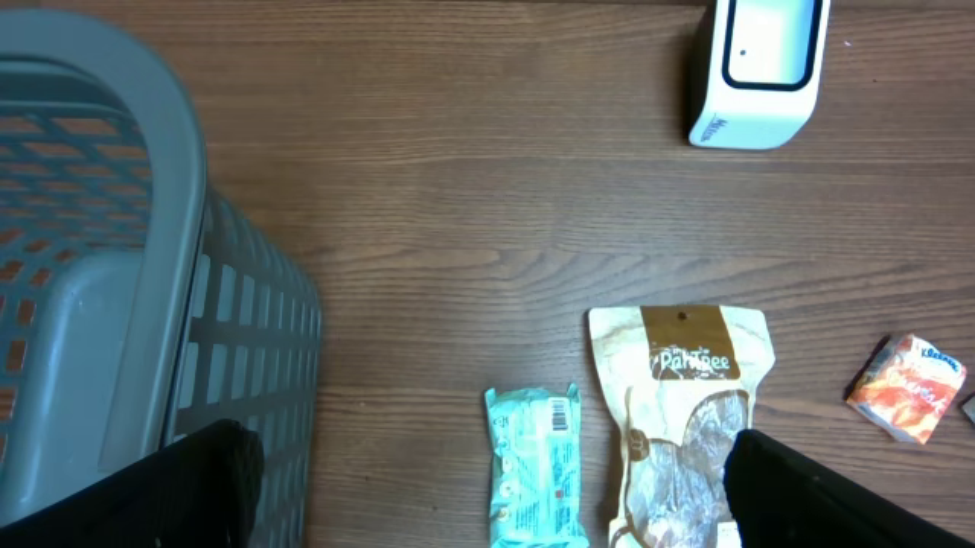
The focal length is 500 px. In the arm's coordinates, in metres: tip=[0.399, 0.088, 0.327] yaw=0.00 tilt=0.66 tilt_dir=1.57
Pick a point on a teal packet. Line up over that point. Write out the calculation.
Teal packet: pixel (533, 416)
Where the gripper would land: (489, 394)
Gap right in the image ≈ 0.035 m
Gap up in the image ≈ -0.016 m
Image right, in the arm's axes = (cos(yaw), sin(yaw)) = (cos(0.00), sin(0.00)) = (1.000, 0.000)
Image up, in the arm's axes = (-sin(yaw), cos(yaw)) = (0.000, 1.000)
Move = gap right × image right + gap up × image up = 0.035 × (1.000, 0.000) + (-0.016) × (0.000, 1.000) = (0.035, -0.016) m
Goal = tip + move = (0.399, 0.088) + (0.035, -0.016) = (0.434, 0.072) m
Length of the move = √(0.035² + (-0.016)²) = 0.038 m
Lined up to begin with (within 0.02 m)? 0.038 ≥ 0.02, so no
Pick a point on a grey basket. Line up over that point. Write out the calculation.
Grey basket: pixel (160, 312)
Where the gripper would land: (489, 394)
Gap right in the image ≈ -0.088 m
Gap up in the image ≈ 0.030 m
Image right, in the arm's axes = (cos(yaw), sin(yaw)) = (cos(0.00), sin(0.00)) = (1.000, 0.000)
Image up, in the arm's axes = (-sin(yaw), cos(yaw)) = (0.000, 1.000)
Move = gap right × image right + gap up × image up = -0.088 × (1.000, 0.000) + 0.030 × (0.000, 1.000) = (-0.088, 0.030) m
Goal = tip + move = (0.399, 0.088) + (-0.088, 0.030) = (0.311, 0.118) m
Length of the move = √((-0.088)² + 0.030²) = 0.093 m
Lined up to begin with (within 0.02 m)? 0.093 ≥ 0.02, so no
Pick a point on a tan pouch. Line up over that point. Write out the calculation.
Tan pouch: pixel (686, 356)
Where the gripper would land: (489, 394)
Gap right in the image ≈ 0.155 m
Gap up in the image ≈ 0.031 m
Image right, in the arm's axes = (cos(yaw), sin(yaw)) = (cos(0.00), sin(0.00)) = (1.000, 0.000)
Image up, in the arm's axes = (-sin(yaw), cos(yaw)) = (0.000, 1.000)
Move = gap right × image right + gap up × image up = 0.155 × (1.000, 0.000) + 0.031 × (0.000, 1.000) = (0.155, 0.031) m
Goal = tip + move = (0.399, 0.088) + (0.155, 0.031) = (0.554, 0.119) m
Length of the move = √(0.155² + 0.031²) = 0.158 m
Lined up to begin with (within 0.02 m)? 0.158 ≥ 0.02, so no
